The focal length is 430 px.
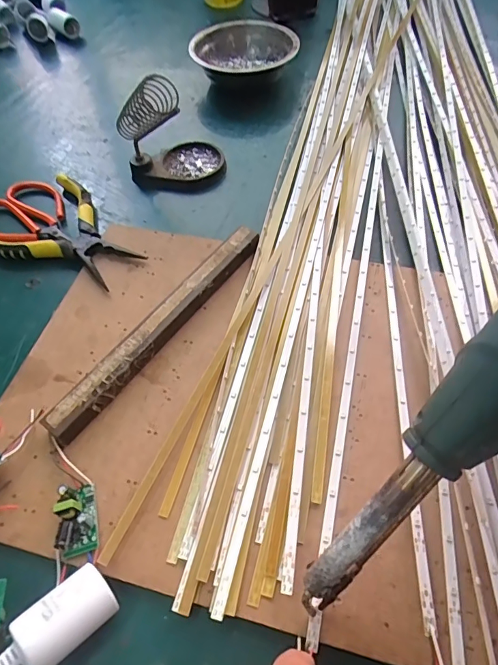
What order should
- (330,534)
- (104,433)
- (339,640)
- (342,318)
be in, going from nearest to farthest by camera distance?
(339,640) < (330,534) < (104,433) < (342,318)

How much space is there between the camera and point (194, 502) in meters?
0.25

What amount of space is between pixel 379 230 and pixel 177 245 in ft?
0.58

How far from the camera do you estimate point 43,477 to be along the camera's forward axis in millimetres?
269

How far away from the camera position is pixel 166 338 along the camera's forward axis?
31.7cm

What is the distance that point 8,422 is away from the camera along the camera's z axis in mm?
291

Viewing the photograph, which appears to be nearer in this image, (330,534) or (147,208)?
(330,534)

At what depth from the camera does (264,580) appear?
229mm

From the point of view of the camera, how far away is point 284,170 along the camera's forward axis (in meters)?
0.42

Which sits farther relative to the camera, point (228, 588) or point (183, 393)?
point (183, 393)

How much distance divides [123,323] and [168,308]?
1.63 inches

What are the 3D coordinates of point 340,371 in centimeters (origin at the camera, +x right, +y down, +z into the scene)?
(6.4, 2.7, 30.1)

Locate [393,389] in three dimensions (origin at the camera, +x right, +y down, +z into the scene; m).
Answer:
(0.098, 0.039, 0.292)

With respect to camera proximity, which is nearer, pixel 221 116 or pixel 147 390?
pixel 147 390

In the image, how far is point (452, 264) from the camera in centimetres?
34.8

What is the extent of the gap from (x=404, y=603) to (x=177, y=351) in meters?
0.21

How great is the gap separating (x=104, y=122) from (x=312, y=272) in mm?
321

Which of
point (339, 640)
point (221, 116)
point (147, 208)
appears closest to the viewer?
point (339, 640)

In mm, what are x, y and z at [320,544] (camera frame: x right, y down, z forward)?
(40, 118, 239)

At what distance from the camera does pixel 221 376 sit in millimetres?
298

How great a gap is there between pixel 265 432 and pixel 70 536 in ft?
0.41

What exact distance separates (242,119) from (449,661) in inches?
19.18

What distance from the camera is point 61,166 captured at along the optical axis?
0.45m
